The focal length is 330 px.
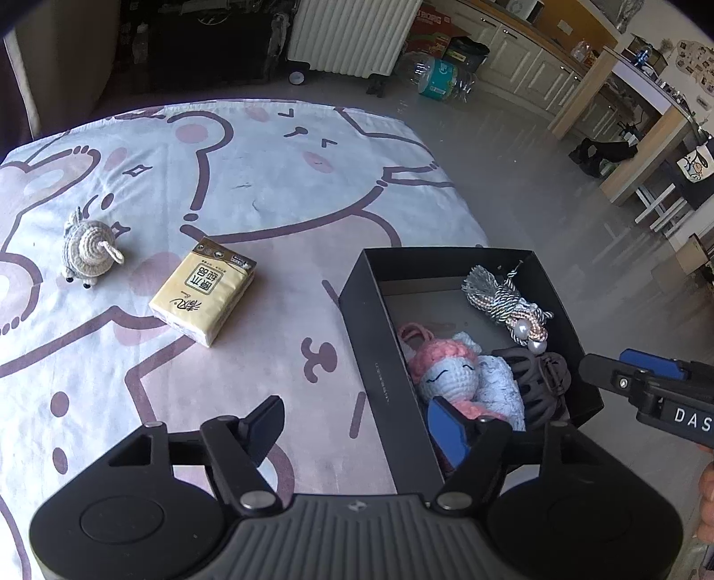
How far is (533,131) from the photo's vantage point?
135.7 cm

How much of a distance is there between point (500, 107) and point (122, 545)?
1.952 metres

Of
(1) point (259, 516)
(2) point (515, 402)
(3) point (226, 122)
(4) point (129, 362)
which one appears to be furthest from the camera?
(3) point (226, 122)

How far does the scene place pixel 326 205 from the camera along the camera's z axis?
0.342 meters

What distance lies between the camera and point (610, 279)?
0.887m

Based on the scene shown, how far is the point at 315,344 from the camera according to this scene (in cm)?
26.4

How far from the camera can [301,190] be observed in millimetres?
343

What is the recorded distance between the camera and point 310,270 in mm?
295

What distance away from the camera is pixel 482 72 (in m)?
1.332

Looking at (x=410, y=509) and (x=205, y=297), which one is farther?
(x=205, y=297)

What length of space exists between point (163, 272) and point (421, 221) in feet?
0.935

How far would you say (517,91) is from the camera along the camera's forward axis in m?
1.468

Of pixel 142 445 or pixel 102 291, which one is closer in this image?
pixel 142 445

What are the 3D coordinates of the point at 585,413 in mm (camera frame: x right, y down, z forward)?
(220, 84, 255)

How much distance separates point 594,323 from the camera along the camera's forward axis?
28.70 inches

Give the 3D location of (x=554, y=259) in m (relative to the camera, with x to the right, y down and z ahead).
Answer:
(0.551, -0.181, 0.788)

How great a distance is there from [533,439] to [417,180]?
1.329 ft

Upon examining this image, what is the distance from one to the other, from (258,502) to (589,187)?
1864mm

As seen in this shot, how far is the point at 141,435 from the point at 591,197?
5.823 ft

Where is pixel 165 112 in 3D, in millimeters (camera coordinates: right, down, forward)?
(-272, -304, 346)

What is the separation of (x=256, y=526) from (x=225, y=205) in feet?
1.053

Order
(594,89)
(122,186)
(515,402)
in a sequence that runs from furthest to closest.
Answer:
(594,89)
(122,186)
(515,402)
